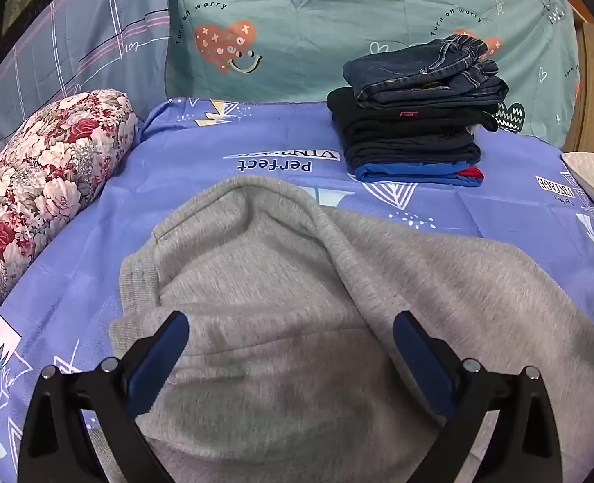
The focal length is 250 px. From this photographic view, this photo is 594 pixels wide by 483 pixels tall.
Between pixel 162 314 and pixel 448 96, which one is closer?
pixel 162 314

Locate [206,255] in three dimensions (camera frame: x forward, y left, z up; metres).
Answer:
(0.215, 0.080, -0.012)

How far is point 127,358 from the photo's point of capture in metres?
0.069

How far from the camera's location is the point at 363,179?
327 millimetres

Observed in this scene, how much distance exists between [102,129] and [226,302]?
462mm

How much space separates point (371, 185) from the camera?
319 mm

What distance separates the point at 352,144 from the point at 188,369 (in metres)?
0.303

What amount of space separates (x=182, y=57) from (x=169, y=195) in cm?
42.6

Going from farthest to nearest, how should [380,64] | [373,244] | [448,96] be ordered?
[380,64]
[448,96]
[373,244]

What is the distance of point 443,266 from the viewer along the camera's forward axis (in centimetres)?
17.8

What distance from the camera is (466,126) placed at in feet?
0.911

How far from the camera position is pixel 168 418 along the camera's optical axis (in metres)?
0.112

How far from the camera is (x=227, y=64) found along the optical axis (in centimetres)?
46.3

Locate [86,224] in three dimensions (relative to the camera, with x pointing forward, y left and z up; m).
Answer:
(0.296, 0.331, 0.027)

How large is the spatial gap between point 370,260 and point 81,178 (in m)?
0.484

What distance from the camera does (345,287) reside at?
0.173 meters

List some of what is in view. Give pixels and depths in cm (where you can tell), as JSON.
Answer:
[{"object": "green sheet", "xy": [331, 34], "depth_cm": 39.5}, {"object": "blue bedsheet", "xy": [159, 177], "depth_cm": 35.5}, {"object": "floral bolster", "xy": [32, 193]}]

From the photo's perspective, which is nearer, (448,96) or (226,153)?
(448,96)
